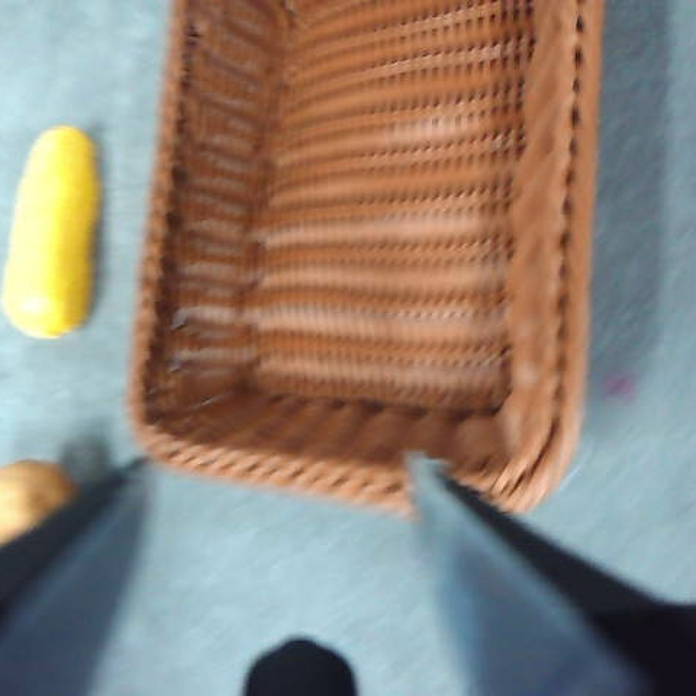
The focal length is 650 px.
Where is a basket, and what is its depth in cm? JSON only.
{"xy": [366, 261], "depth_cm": 30.9}
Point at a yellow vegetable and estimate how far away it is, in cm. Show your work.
Pixel: (47, 271)
Endpoints: (41, 337), (67, 126)
Size in pixels = √((67 - 41)² + (337 - 126)²) = 213 px
True size ≈ 13.3 cm
Depth = focal length · true size / size in pixels = 650 · 13.3 / 213 = 40.6 cm
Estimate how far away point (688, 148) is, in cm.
25.6
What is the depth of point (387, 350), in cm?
29.9
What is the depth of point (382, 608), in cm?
29.3
